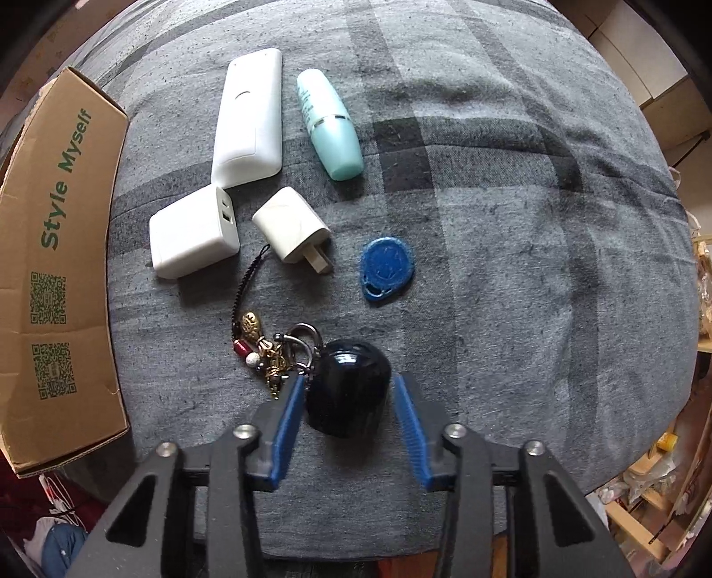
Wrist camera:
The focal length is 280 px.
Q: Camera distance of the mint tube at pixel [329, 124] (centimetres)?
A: 12.3 cm
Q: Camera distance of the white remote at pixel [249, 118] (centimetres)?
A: 13.1 cm
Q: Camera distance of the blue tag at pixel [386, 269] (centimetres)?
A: 13.4 cm
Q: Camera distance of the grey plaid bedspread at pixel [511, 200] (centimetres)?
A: 12.9 cm
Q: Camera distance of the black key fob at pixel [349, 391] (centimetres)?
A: 11.5 cm
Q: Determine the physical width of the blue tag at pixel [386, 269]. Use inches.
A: 1.1 in
